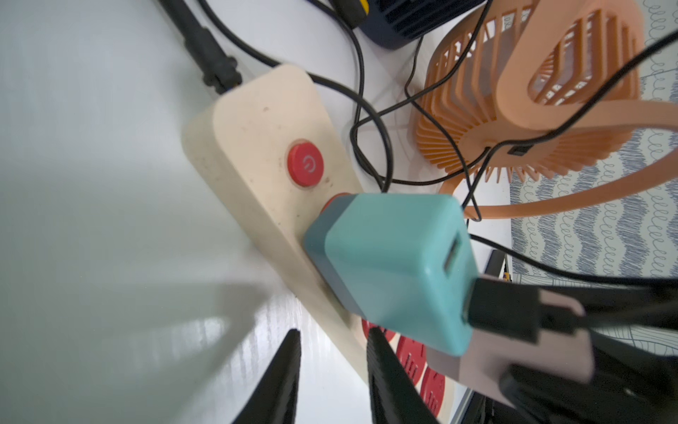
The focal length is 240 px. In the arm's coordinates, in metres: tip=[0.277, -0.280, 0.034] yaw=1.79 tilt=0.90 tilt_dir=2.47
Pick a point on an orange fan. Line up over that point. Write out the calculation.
Orange fan: pixel (521, 83)
Spot straight below the gripper: (292, 319)
Offset right in the image ~ 0.092 m
Offset up in the image ~ 0.114 m
Image right, in the arm's axes = (cos(yaw), sin(yaw)) = (cos(1.79), sin(1.79)) = (-0.217, 0.976)
Image up, in the arm's axes = (-sin(yaw), cos(yaw)) = (-0.976, -0.217)
Move = offset right * image right + offset up * image up = 0.092 * (-0.217, 0.976) + 0.114 * (-0.976, -0.217) = (-0.131, 0.065) m
Goal = tip + move = (0.277, -0.280) + (-0.131, 0.065) = (0.146, -0.215) m
Distance to move = sqrt((-0.131)**2 + 0.065**2) = 0.146 m
Lined up before the move (within 0.02 m)? 0.146 >= 0.02, so no
